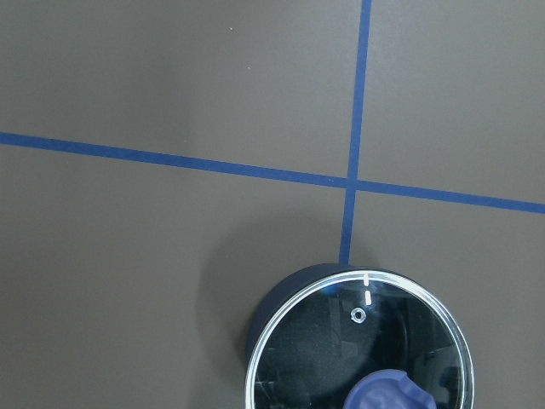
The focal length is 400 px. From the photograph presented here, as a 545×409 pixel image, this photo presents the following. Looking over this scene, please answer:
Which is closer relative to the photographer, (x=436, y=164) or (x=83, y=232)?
(x=83, y=232)

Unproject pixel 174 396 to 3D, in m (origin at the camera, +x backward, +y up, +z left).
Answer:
(-0.357, -0.172, 0.089)

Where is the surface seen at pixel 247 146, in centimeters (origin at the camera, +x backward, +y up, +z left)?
(-37.4, 5.6, 2.4)

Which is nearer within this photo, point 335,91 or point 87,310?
point 87,310

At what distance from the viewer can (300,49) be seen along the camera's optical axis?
1.258ft

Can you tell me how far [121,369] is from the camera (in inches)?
13.85

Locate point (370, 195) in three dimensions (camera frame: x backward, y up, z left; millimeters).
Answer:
(-389, 11, -97)

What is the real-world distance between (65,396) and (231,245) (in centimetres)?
19.4

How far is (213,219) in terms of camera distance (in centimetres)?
36.7

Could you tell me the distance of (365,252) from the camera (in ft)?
1.27

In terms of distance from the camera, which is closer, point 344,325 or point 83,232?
point 83,232

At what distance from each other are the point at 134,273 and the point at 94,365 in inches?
3.43

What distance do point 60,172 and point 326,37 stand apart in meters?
0.28

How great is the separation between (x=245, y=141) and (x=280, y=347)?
0.639ft

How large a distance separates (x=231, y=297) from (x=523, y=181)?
323 mm

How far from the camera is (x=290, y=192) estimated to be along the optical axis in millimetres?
378

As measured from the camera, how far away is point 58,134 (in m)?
0.35

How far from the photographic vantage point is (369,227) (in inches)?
15.27

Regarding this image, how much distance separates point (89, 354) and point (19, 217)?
0.442 feet

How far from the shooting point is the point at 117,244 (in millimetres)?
355

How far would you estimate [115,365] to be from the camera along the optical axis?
0.35 m
